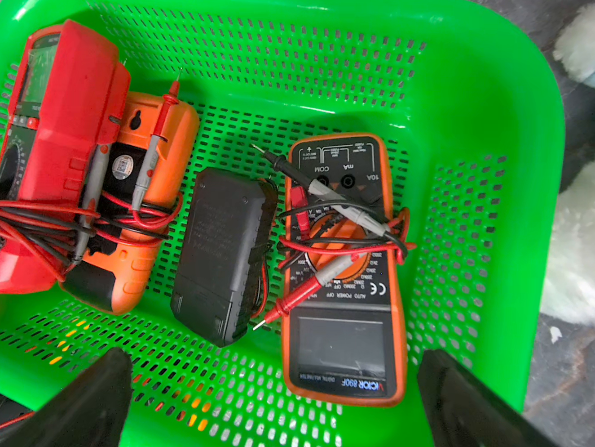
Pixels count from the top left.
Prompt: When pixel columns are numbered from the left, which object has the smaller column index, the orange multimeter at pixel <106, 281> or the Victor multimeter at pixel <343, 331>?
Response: the orange multimeter

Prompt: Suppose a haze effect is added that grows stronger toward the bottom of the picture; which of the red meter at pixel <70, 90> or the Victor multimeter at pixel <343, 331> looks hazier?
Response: the Victor multimeter

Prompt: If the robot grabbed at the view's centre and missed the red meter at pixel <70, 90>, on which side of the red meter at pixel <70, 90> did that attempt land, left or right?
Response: right

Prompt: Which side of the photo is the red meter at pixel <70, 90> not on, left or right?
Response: right

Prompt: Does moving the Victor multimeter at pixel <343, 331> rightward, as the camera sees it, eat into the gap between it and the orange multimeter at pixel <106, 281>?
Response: no

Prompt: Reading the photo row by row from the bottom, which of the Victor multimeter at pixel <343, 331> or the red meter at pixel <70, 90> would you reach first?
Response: the Victor multimeter

